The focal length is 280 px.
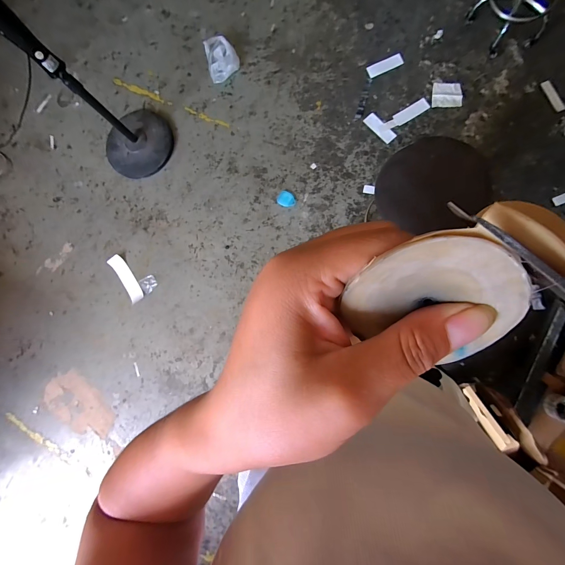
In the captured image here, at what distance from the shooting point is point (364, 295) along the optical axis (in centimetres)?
10.4

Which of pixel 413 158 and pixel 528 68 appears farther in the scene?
pixel 528 68

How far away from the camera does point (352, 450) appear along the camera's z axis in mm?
214

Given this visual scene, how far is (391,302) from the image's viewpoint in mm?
107

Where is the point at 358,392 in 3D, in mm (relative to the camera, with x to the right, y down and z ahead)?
(24, 36, 91)

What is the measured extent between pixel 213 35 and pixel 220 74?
209mm

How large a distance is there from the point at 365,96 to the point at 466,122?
461 millimetres

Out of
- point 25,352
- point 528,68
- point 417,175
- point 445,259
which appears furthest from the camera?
point 25,352

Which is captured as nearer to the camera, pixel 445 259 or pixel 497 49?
pixel 445 259

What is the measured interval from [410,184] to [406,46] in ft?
3.18

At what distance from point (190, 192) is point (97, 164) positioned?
0.53 metres

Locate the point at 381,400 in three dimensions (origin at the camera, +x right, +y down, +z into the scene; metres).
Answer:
(0.032, 0.038, 0.093)

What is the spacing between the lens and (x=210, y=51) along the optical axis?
140.5 centimetres

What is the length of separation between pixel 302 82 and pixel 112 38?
1.04 m

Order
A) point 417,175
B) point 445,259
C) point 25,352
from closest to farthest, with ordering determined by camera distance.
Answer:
point 445,259
point 417,175
point 25,352

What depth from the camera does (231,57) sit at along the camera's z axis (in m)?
1.40

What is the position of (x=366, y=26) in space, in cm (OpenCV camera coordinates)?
(39.5, -120.8, 133.9)

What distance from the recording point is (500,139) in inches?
48.28

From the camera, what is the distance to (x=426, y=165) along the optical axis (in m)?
0.81

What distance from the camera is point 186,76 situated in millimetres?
1432

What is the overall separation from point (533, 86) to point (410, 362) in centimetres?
175.0

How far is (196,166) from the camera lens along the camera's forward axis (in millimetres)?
1412
